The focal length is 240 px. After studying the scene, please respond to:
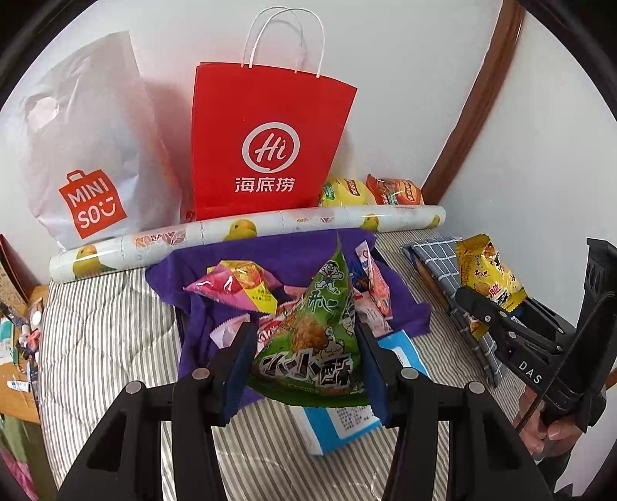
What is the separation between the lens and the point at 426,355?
0.320m

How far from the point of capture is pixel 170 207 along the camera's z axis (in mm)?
318

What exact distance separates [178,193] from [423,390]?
0.392m

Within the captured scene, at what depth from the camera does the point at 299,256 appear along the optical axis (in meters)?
0.381

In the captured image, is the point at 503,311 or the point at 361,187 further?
the point at 361,187

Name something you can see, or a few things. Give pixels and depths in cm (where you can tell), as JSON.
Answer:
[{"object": "red paper bag", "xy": [266, 143], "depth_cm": 29.7}, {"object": "purple cloth", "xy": [201, 320], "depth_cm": 25.9}, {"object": "white MINISO plastic bag", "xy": [93, 154]}, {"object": "green snack packet", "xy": [312, 339], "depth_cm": 9.6}]

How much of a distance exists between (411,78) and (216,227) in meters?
0.522

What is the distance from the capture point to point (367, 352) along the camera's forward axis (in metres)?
0.090

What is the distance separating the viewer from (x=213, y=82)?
199 millimetres

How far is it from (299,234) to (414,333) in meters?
0.242

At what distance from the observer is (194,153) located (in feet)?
0.877

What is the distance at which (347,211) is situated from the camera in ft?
1.367

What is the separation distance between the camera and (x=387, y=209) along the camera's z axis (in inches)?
18.24

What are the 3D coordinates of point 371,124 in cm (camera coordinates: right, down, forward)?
(15.4, -32.6, 45.1)

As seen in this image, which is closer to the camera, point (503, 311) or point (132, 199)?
point (503, 311)

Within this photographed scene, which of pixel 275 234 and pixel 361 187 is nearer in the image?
pixel 275 234

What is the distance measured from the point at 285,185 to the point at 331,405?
0.341 metres

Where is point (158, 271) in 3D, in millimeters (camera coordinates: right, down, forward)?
(-206, 6, 289)
